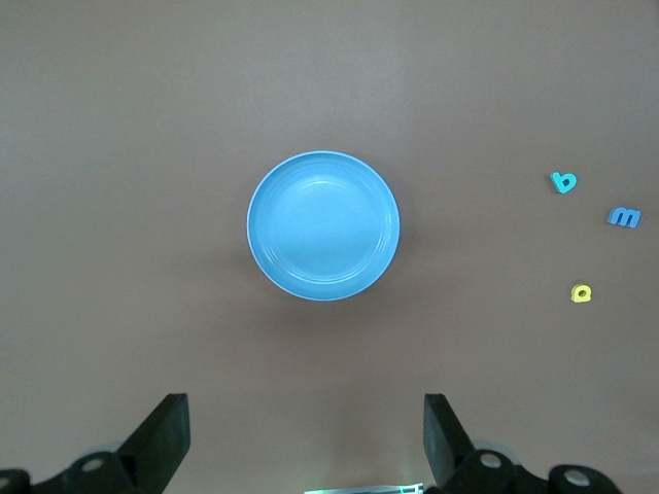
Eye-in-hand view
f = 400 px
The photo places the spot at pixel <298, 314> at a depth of 22 inches.
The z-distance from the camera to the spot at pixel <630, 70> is 20 inches.
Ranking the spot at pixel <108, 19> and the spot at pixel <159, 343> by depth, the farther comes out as the spot at pixel <159, 343>.
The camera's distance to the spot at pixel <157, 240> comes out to 21 inches.
